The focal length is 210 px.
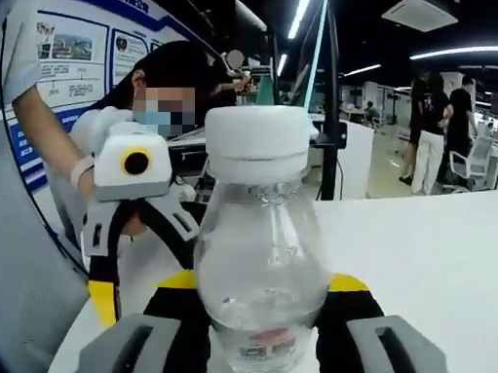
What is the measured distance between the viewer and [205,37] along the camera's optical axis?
9.954 ft

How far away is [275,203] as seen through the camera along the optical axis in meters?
0.061

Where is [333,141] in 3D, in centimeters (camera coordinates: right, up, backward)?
(19.0, 10.1, -42.8)

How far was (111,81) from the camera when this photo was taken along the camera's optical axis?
136.0 centimetres

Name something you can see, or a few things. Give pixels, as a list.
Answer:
- table [447,266]

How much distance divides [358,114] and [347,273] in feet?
17.328

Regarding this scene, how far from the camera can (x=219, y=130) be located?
0.186ft

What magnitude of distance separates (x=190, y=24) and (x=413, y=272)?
3.841 metres

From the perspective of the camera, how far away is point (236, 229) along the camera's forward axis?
0.204ft

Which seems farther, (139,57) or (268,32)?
(139,57)

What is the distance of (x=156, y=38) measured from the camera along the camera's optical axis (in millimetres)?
1892

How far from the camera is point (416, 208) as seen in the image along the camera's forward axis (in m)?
0.333

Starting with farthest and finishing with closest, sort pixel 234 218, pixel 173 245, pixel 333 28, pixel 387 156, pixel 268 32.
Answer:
pixel 387 156
pixel 268 32
pixel 333 28
pixel 173 245
pixel 234 218

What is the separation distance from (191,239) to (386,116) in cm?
549.6

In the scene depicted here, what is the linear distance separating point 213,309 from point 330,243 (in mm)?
254

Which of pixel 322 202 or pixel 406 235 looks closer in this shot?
pixel 406 235

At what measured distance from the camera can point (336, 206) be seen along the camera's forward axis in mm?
376

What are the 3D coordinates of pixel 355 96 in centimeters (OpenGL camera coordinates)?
(262.8, 224.7, -430.5)
